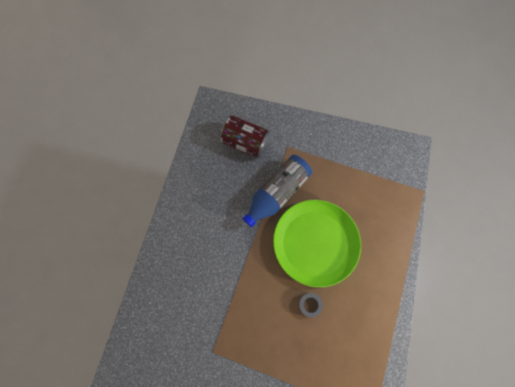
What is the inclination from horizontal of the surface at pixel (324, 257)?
0 degrees.
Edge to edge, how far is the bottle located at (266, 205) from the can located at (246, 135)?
5.4 cm.
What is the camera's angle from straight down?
18 degrees.
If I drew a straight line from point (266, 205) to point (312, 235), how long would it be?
13.6 cm.
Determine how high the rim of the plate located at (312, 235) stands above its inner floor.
2.3 cm.
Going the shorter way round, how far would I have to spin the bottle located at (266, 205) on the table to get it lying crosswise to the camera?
48 degrees.
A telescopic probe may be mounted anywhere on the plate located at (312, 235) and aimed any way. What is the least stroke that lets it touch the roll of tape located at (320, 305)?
1.4 cm.
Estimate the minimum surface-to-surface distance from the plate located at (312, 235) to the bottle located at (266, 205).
1.5 cm.
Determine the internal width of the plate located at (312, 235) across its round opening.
19.4 cm.
